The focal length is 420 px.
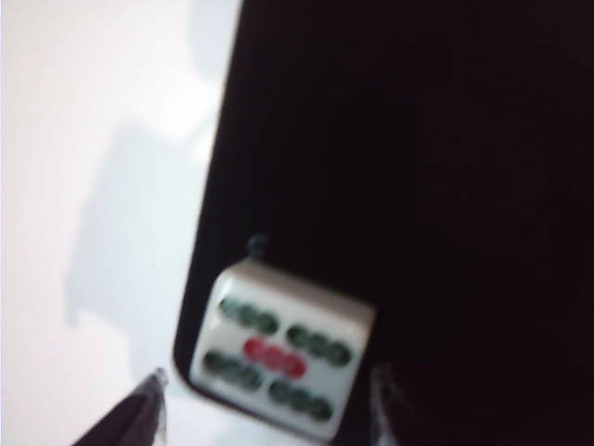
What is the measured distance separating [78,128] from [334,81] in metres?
0.10

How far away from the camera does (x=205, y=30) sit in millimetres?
137

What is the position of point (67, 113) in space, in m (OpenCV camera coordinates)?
(-0.087, -0.041, 0.156)

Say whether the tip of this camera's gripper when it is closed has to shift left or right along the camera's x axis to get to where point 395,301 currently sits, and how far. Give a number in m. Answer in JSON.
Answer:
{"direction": "right", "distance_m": 0.037}

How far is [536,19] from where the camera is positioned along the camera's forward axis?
10.9 cm

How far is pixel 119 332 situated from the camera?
0.524 ft

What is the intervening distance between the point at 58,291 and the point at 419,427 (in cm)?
14.7

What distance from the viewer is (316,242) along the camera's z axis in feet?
0.43

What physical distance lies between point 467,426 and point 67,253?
15.2 centimetres

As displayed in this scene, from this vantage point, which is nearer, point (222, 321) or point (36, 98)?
point (222, 321)

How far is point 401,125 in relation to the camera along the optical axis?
12.1cm

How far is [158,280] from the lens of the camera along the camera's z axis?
153mm

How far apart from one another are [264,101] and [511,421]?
120mm

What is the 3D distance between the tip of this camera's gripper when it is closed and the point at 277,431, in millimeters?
61

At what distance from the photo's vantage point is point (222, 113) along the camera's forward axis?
0.14 meters

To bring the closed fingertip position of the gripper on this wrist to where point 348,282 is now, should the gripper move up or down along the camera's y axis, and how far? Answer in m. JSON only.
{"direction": "up", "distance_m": 0.020}

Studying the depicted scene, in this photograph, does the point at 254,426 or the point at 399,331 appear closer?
the point at 399,331

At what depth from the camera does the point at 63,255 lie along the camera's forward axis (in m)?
0.16

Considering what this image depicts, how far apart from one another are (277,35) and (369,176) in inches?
2.02

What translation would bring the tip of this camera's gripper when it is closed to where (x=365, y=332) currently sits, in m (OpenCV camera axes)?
(0.025, -0.010, 0.014)

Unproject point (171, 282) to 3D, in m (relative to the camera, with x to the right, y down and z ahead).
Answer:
(-0.048, 0.021, 0.151)

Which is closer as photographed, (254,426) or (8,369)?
(254,426)

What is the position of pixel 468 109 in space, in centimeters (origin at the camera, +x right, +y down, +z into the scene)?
(4.5, -3.2, 11.6)

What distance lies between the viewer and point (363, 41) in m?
0.12

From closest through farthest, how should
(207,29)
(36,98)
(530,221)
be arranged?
(530,221)
(207,29)
(36,98)

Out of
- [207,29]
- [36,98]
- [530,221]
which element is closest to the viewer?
[530,221]
